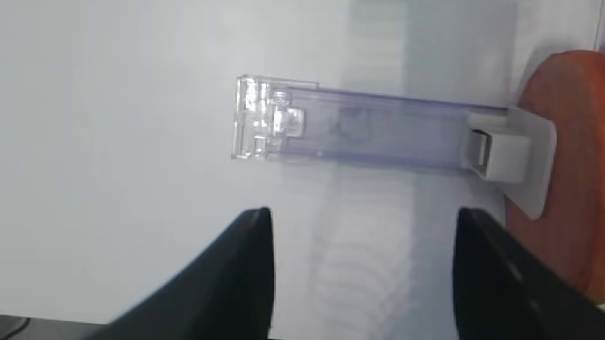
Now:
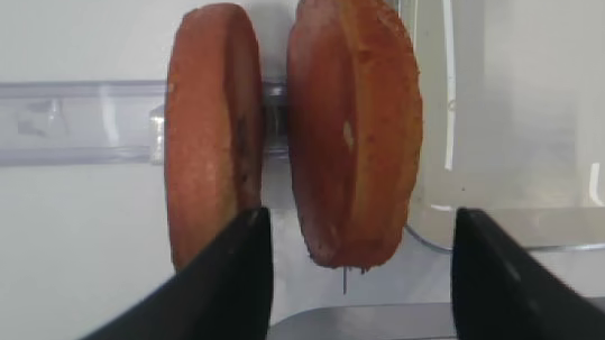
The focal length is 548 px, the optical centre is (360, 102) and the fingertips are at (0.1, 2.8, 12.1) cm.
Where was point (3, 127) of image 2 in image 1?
[317, 126]
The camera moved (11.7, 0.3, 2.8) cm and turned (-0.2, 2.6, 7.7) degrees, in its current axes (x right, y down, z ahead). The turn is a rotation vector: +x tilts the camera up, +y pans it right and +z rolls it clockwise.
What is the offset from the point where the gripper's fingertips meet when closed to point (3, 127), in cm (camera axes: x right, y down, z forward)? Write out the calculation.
In image 1: (317, 126)
Lens distortion: small
Corrected for the turn = (317, 126) rotated by (0.2, -2.6, -7.7) degrees = (295, 131)
Disparity in x = 295 - 3 = 292 px
Pixels from centre = 295 - 360 = -65 px
Depth = (focal length · move right - pixels from centre · move ahead) / disparity = (548 · 11.7 - (-65) · 2.8) / 292 = (6411.6 - (-182)) / 292 = 6593.6 / 292 = 22.6 cm
Right of the camera ≈ -14.5 cm
Down from the camera ≈ 1.0 cm
Offset = (right, down, depth) - fingertips = (-14.5, 1.0, 22.6) - (0.1, 2.8, 12.1) = (-14.6, -1.8, 10.5) cm
If I closed now, would that point be between the fingertips? no
